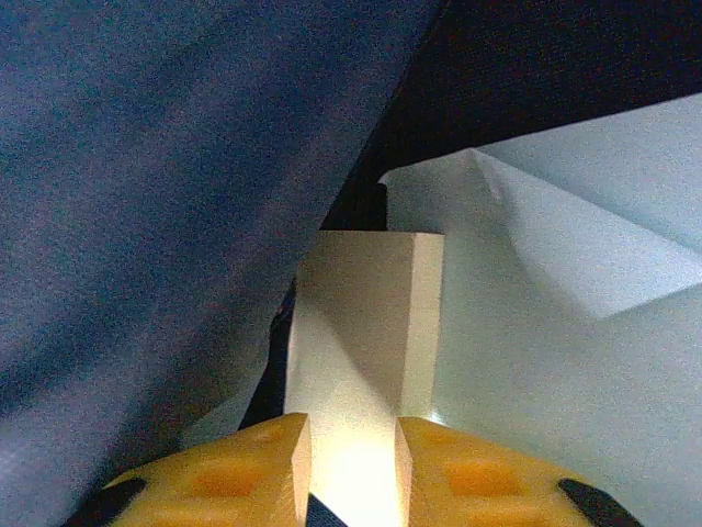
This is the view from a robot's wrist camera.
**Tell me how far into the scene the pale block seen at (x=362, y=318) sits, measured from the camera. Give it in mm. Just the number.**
111

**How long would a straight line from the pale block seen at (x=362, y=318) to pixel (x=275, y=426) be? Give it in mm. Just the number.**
38

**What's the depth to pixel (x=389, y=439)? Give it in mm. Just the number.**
105

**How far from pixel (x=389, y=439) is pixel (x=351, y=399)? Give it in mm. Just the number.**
16

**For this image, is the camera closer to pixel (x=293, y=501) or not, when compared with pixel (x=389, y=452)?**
yes

